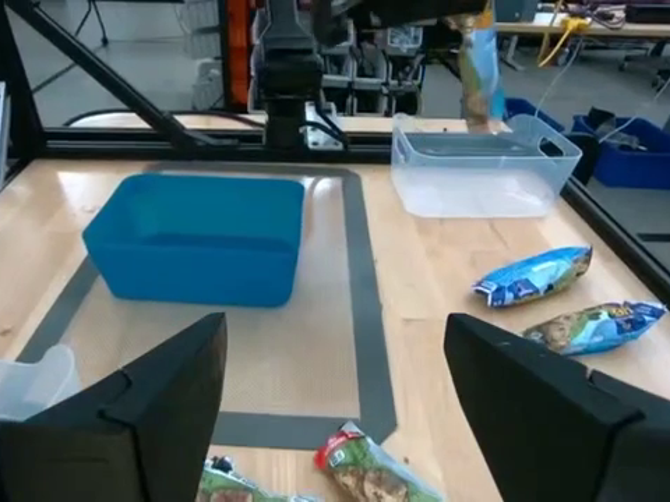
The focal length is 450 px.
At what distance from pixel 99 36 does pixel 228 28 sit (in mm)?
2055

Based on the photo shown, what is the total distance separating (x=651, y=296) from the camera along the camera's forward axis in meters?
0.460

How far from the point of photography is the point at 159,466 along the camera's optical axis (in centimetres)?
6.5

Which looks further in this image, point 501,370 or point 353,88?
point 353,88

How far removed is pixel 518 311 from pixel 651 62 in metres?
4.735

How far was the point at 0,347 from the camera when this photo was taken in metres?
0.343

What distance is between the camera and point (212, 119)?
74.5 centimetres

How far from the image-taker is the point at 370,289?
43.7 cm

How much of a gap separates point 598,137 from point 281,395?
2.822m

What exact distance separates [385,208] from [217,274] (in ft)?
0.843

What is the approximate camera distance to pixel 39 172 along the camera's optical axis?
578 millimetres

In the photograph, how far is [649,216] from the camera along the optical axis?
2.357 metres

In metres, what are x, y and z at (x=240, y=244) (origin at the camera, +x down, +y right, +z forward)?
(-0.006, -0.099, 0.467)

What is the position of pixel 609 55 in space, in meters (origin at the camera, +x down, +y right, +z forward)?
(-1.727, 2.401, 4.209)

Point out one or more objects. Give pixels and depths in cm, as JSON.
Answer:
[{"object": "blue-foil granola bar", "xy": [480, 70], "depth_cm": 40.4}]

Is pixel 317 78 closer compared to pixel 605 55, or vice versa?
pixel 317 78

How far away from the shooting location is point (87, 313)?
382 millimetres

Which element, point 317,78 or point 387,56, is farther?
point 387,56
